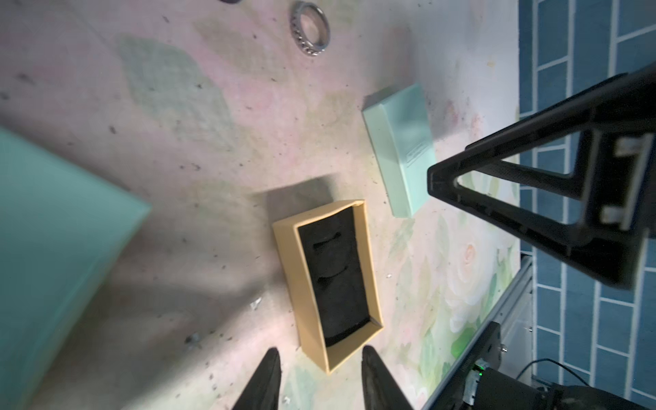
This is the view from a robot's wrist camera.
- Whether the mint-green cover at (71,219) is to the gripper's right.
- no
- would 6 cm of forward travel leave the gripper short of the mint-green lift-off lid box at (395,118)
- yes
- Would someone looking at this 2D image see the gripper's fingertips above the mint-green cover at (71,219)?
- no
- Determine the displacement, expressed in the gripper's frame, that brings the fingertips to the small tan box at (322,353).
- right by 0.1 cm / down by 2.2 cm / forward by 1.3 cm
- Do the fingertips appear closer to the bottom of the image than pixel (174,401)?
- no
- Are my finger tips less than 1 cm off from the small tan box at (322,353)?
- no
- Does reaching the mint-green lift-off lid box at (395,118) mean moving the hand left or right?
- right
